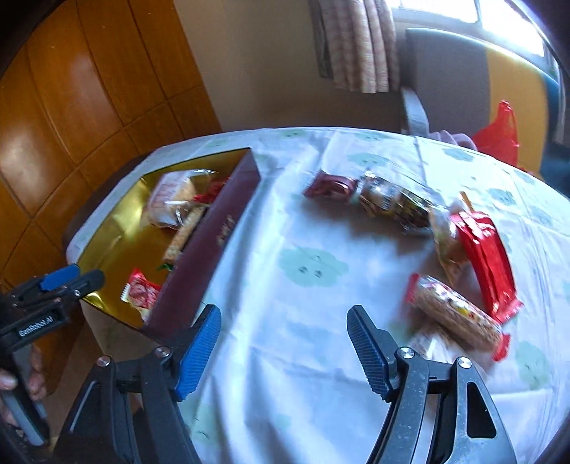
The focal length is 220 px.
I'd like the distance from the camera to the spot at pixel (450, 292). Give it in cm. No need to be exact. Answer in a sentence.
The spot at pixel (450, 292) lies at roughly 14 centimetres from the camera.
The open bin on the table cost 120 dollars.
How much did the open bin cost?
120 dollars
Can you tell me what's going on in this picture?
Black gripper fingers reach over a table with a pale patterned cloth, where wrapped packets lie scattered beside an open bin holding a few more.
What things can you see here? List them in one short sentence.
I can see wrapped packets, an open bin, a patterned tablecloth, a curtain, a seat and black gripper parts.
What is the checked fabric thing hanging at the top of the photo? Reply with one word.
Curtain
Give me the range from the camera to the spot at pixel (378, 308). Give it in cm. No need to be exact. Answer in a sentence.
The spot at pixel (378, 308) sits 17 centimetres from the camera.
